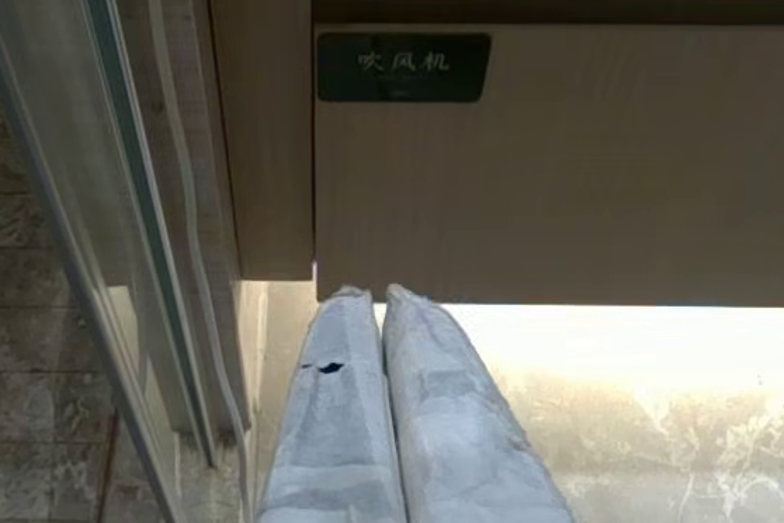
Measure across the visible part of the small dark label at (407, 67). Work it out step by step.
True span ~ 9.7 cm
Edges: (318, 67), (486, 67)
Apparent span = 486 - 318 = 168 px
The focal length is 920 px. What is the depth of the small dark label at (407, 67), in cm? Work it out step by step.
Depth = focal length * true span / apparent span = 920 * 9.7 / 168 = 53.1 cm
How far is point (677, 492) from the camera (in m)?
0.79
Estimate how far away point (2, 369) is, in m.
0.86
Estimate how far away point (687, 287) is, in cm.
69.5
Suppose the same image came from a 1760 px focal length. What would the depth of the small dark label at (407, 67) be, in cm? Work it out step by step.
Depth = focal length * true span / apparent span = 1760 * 9.7 / 168 = 101.6 cm
